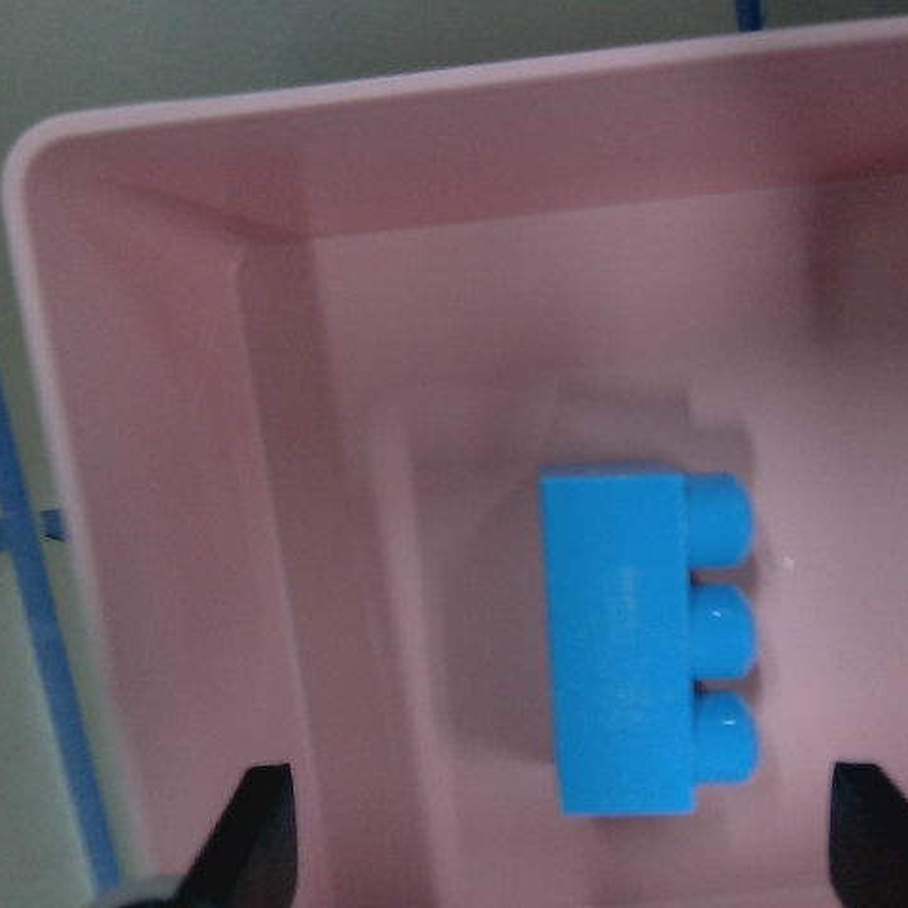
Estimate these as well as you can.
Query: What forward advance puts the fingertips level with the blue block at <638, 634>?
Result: 9 cm
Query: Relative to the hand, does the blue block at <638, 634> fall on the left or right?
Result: Right
